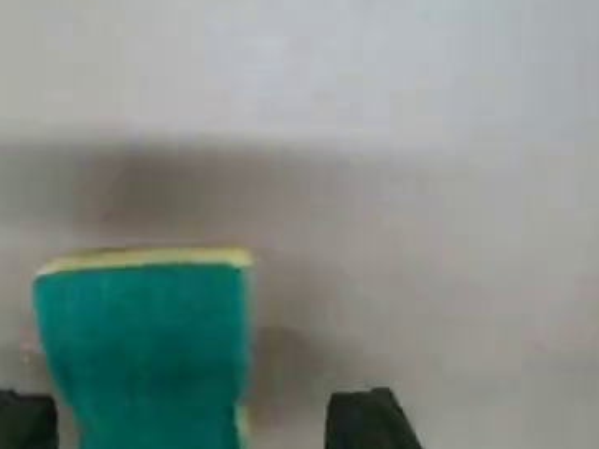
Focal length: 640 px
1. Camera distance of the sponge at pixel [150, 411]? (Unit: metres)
About 0.196 metres.
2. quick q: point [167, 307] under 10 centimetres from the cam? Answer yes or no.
No.
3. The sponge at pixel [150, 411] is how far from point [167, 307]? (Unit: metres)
About 0.035 metres.
